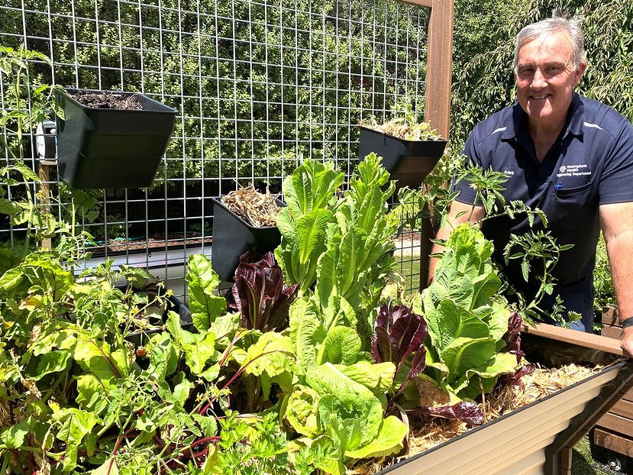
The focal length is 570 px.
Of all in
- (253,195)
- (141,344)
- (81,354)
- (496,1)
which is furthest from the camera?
(496,1)

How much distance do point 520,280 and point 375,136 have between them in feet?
2.75

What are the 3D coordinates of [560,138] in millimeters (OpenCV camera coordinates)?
(912, -370, 2089)

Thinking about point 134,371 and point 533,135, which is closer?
point 134,371

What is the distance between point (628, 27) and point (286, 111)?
13.6 feet

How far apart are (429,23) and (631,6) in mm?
5423

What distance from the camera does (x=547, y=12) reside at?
7772 mm

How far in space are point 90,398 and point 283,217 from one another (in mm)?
609

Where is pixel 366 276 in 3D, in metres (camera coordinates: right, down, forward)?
(0.13, 0.10, 1.39)

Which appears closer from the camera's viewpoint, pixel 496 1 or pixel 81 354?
pixel 81 354

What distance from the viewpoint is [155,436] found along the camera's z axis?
111 centimetres

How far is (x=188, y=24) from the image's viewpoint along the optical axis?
577 cm

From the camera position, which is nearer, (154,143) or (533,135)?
(154,143)

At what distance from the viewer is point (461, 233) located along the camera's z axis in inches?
54.9

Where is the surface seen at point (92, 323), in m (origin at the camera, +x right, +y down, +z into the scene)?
(-0.44, 0.17, 1.13)

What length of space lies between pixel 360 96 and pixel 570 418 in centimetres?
143

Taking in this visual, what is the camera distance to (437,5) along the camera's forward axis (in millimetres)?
2315

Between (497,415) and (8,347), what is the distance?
109cm

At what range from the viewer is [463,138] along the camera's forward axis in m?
8.24

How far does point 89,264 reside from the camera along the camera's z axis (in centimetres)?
208

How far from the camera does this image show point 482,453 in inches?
40.6

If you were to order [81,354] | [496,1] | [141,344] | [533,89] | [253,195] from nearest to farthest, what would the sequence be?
[81,354]
[141,344]
[253,195]
[533,89]
[496,1]

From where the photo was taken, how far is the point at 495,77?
315 inches
